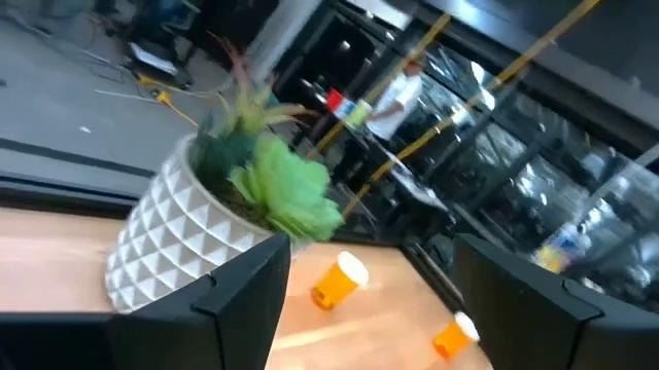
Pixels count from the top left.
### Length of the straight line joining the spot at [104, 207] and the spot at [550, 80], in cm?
349.1

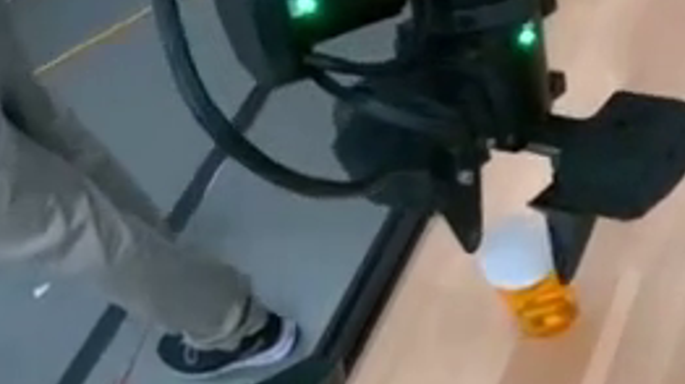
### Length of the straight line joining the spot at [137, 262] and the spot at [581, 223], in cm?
117.0

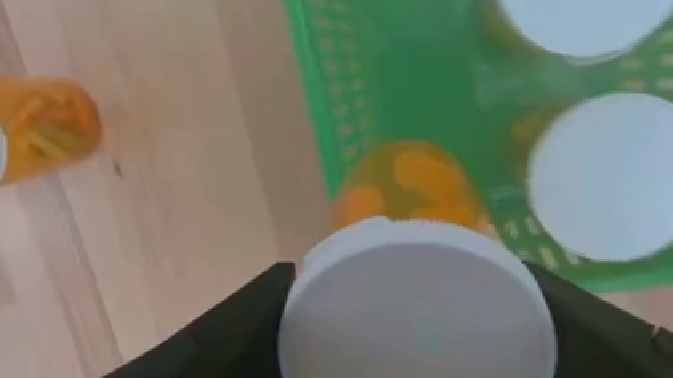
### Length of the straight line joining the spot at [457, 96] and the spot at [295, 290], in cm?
14.3

